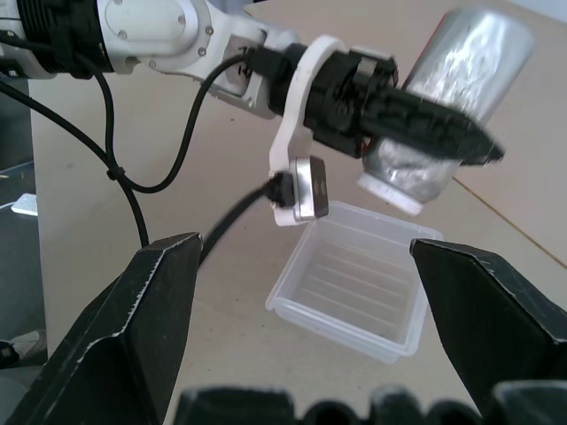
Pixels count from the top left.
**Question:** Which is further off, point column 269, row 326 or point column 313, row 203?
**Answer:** Point column 269, row 326, it's more distant.

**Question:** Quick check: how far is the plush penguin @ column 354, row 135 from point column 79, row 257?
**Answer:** I can't spot any plush penguin.

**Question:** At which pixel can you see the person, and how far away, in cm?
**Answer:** I can't see the person here.

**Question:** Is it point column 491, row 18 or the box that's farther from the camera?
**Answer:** That would be the box.

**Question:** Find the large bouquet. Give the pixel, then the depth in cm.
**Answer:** No large bouquet in view, so I can't say.

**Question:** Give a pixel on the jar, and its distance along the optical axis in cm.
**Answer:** column 466, row 69, 18 centimeters

